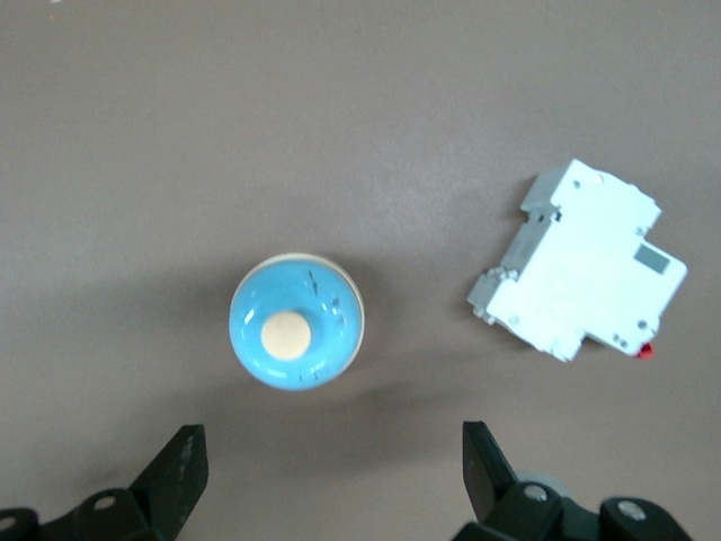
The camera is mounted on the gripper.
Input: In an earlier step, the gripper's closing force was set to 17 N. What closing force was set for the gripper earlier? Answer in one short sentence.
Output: The closing force was set to 17 N.
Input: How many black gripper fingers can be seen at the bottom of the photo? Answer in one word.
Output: Two
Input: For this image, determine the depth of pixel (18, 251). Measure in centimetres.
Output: Close to 21.2 centimetres.
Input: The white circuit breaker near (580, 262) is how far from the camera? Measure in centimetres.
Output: Roughly 18.0 centimetres.
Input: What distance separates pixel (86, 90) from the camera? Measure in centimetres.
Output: Maybe 20.7 centimetres.
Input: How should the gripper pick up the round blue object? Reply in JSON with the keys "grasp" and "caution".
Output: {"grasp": "Close the fingers on opposite sides of its outer rim", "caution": "Grip gently, as the shiny surface may be slippery"}
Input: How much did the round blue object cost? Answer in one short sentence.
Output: I can't tell its price from the photo.
